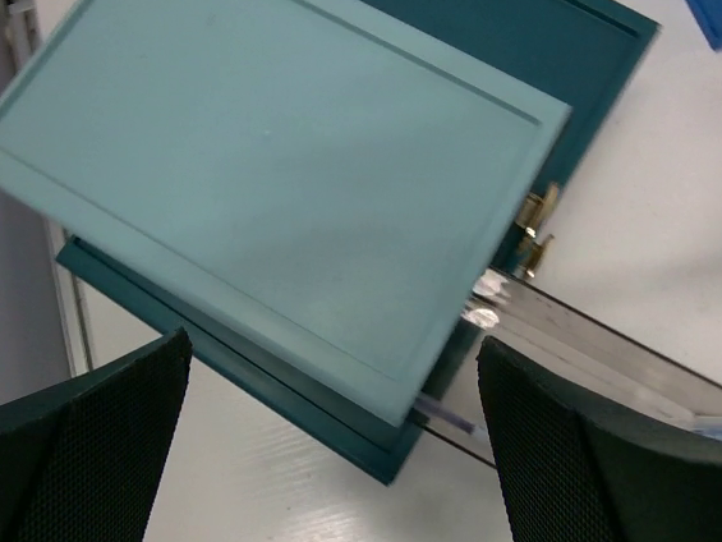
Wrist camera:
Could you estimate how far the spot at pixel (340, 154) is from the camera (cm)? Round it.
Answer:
22cm
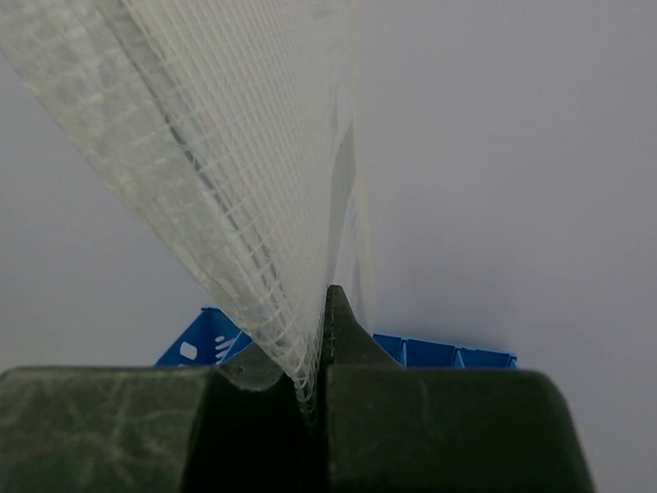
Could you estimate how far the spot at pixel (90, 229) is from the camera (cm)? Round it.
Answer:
43cm
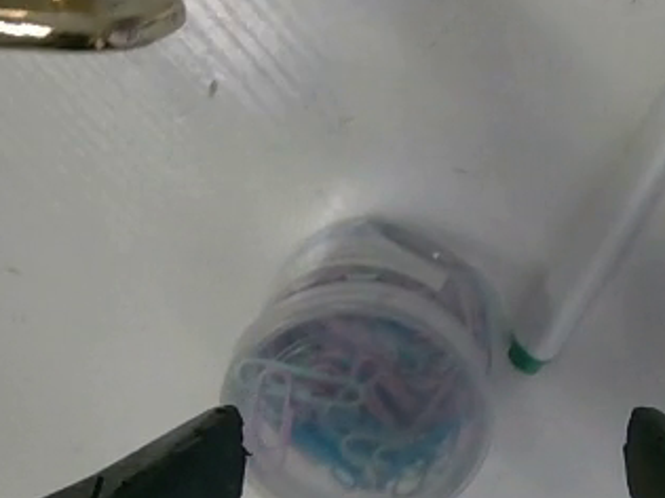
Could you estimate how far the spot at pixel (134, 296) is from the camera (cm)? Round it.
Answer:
24cm
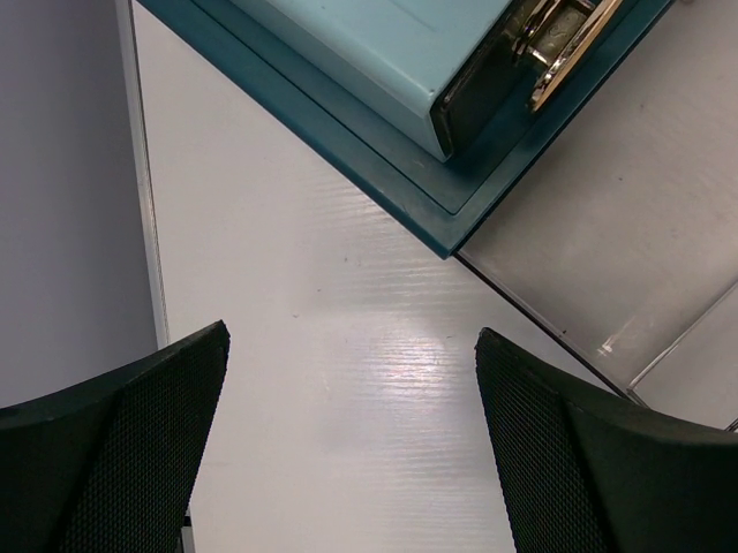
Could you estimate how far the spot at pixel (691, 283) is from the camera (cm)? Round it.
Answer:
23cm
